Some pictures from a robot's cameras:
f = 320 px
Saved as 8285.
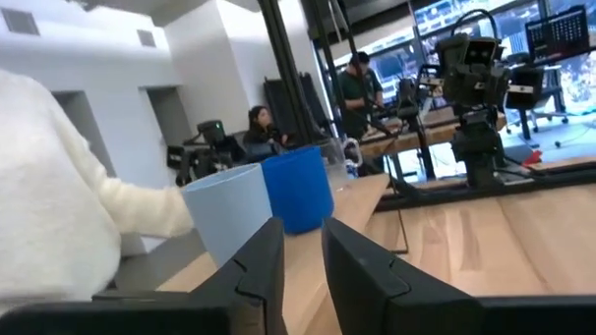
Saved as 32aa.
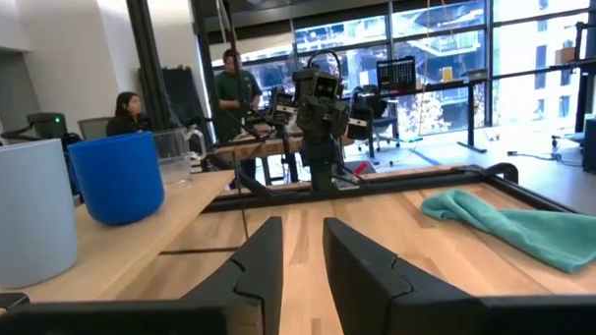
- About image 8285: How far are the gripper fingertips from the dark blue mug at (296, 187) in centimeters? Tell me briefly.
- The fingertips are 25.2 centimeters from the dark blue mug at (296, 187).
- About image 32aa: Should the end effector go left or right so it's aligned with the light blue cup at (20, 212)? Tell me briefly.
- Left, that's it.
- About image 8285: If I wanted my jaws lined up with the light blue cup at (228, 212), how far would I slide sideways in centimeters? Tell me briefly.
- 5.3 centimeters left to line up with the light blue cup at (228, 212).
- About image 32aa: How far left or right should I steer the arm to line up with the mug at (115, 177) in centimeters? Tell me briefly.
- Approximately 17.6 centimeters left.
